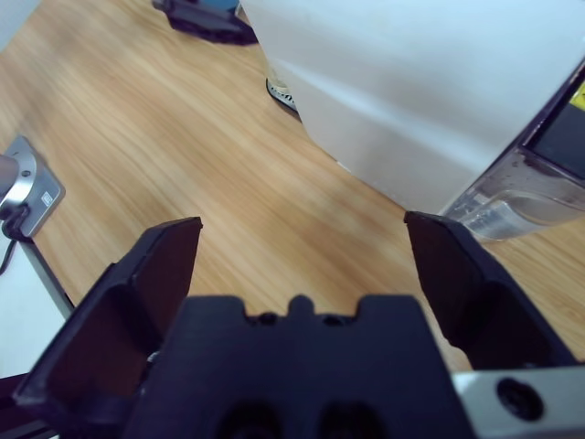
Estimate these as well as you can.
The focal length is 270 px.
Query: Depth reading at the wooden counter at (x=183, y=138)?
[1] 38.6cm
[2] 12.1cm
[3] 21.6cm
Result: [1]
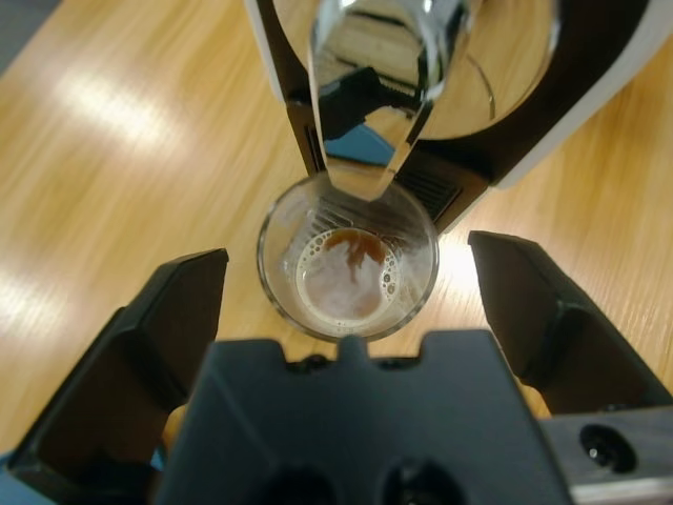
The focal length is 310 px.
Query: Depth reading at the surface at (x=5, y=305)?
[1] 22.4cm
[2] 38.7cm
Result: [1]
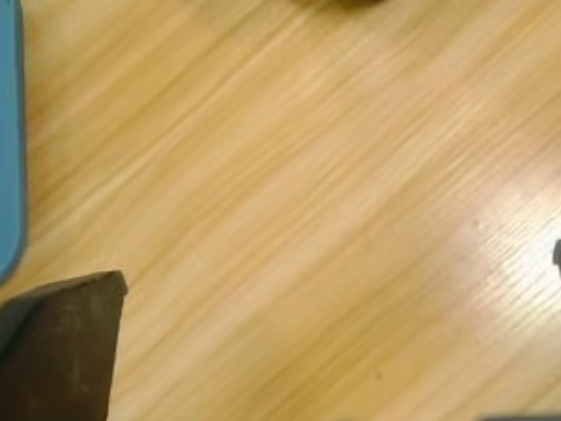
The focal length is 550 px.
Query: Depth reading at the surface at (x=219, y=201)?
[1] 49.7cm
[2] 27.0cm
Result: [2]
